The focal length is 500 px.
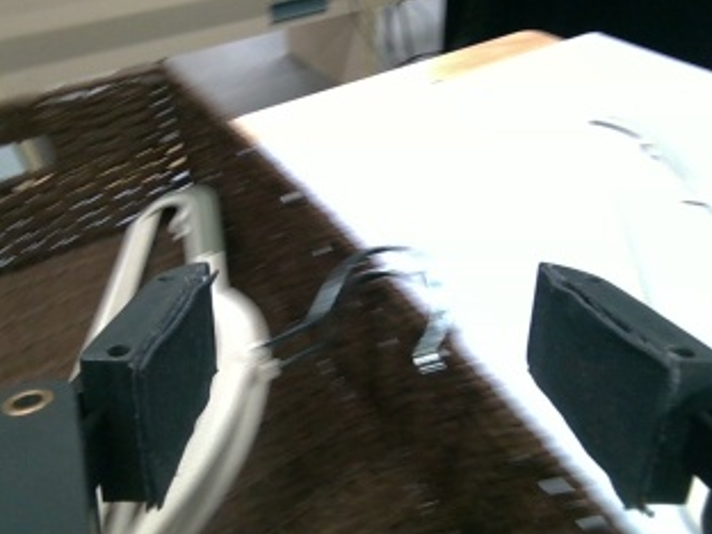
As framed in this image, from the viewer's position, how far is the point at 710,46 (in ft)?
3.224

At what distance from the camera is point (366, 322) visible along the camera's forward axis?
0.214 metres

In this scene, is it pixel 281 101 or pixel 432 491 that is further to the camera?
pixel 281 101

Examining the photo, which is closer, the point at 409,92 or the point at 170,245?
the point at 170,245

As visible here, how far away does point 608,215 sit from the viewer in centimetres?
40.9

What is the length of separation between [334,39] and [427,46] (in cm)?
40.0

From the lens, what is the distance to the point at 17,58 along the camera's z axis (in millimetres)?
1149

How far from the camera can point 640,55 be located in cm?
64.5

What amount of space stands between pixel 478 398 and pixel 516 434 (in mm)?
15

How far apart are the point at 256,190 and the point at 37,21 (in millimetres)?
1258

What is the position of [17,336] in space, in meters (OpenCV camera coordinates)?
(-0.217, 0.045, 0.300)

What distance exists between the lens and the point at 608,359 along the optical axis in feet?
0.266

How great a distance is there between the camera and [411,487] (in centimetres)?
24.1

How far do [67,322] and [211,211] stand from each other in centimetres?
11.9

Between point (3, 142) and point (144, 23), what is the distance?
3.908 ft

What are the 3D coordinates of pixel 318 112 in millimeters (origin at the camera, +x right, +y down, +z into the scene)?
(-43, -174, 558)

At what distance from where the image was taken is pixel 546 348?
98mm

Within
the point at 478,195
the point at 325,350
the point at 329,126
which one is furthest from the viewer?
the point at 329,126

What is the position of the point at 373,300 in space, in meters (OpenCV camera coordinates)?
(0.006, 0.013, 0.195)

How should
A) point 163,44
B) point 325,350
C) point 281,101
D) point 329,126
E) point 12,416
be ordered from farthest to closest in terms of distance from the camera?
point 281,101, point 163,44, point 329,126, point 325,350, point 12,416

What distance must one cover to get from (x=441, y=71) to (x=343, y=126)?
0.207 meters

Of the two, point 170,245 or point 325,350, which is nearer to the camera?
point 325,350

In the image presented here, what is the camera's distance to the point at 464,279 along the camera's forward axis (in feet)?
1.159
